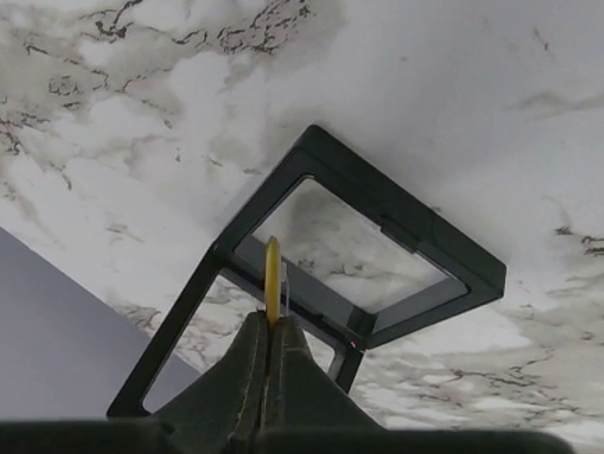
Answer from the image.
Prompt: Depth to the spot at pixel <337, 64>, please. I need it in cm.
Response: Roughly 12.4 cm from the viewpoint.

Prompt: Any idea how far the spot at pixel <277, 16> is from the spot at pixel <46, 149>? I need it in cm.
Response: Looks like 12.2 cm.

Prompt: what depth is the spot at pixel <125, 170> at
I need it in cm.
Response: About 19.2 cm.

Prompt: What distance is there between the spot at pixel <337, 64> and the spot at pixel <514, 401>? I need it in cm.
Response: 15.4 cm

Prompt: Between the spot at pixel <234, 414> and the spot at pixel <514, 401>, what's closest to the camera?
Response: The spot at pixel <234, 414> is nearer.

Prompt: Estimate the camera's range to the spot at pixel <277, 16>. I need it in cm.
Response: The depth is 12.1 cm.

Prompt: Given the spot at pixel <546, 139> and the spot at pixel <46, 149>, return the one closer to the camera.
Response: The spot at pixel <546, 139> is nearer.

